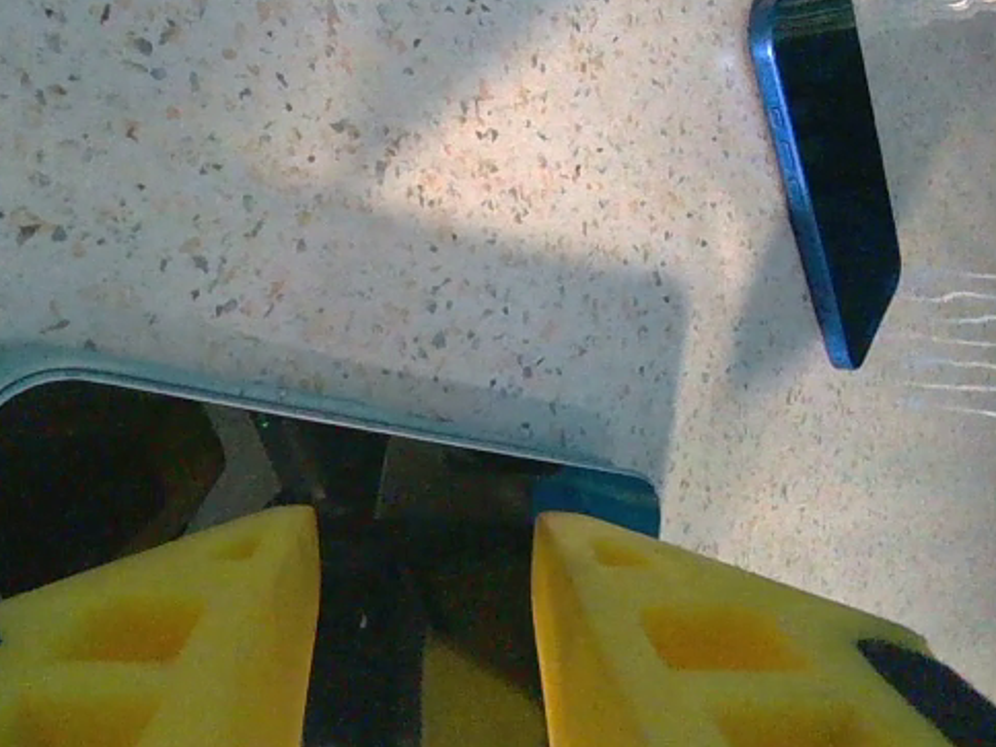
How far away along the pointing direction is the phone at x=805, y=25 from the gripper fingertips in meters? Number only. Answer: 0.204
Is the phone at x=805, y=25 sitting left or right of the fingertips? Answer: right
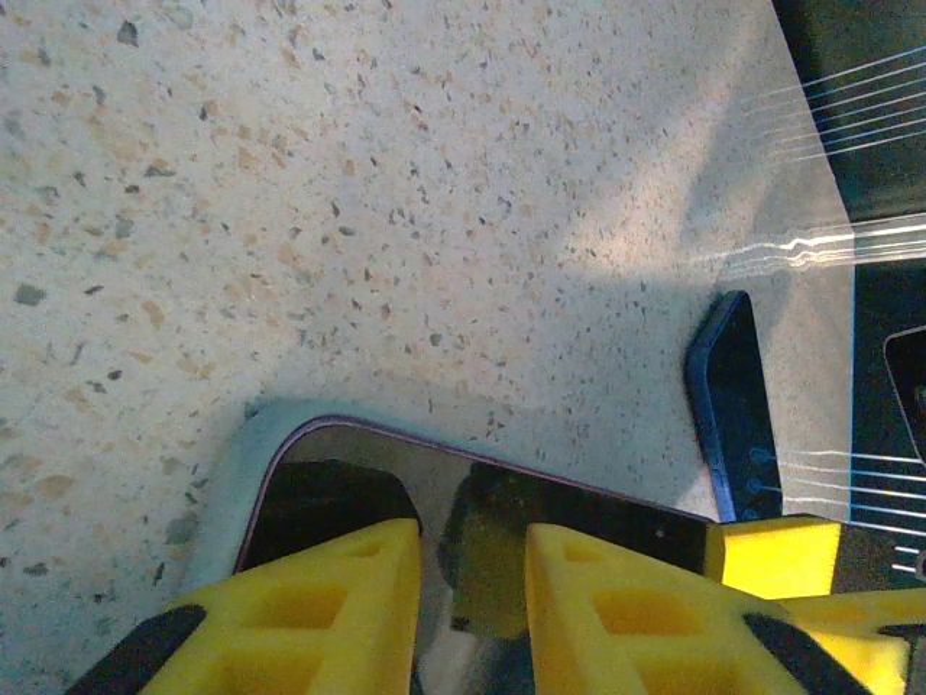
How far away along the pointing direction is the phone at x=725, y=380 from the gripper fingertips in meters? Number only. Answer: 0.147
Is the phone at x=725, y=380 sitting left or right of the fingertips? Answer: right
